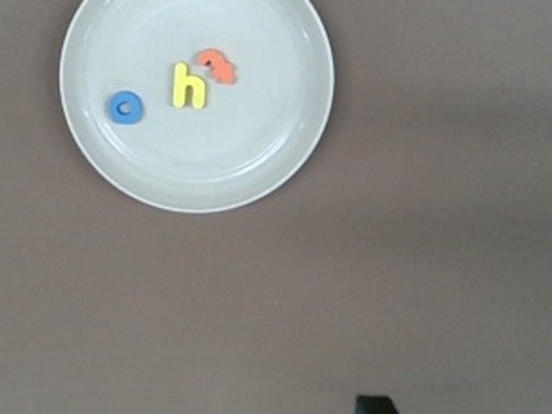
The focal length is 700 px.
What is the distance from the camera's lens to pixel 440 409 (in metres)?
0.645

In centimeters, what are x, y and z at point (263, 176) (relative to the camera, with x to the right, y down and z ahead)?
(-1.1, -2.4, 53.9)

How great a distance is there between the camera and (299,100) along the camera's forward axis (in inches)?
20.60

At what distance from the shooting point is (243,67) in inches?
20.36

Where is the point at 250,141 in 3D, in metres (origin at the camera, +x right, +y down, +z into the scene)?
(-0.020, -0.050, 0.539)

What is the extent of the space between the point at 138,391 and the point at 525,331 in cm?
33.5

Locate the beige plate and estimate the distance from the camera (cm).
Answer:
(198, 170), 54.3 cm

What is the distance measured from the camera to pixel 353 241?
0.580 meters

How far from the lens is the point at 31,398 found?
0.618 m

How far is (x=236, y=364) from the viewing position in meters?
0.617

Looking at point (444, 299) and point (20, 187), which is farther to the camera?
point (444, 299)

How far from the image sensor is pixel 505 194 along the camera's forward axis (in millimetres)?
573

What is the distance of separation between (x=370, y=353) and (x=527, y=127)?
22.7 cm

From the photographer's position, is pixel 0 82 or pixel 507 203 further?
pixel 507 203

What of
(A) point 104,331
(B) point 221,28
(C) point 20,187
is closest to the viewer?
(B) point 221,28

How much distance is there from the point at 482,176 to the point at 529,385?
201 millimetres

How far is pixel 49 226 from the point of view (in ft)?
1.834

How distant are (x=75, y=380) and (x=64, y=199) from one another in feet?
0.559
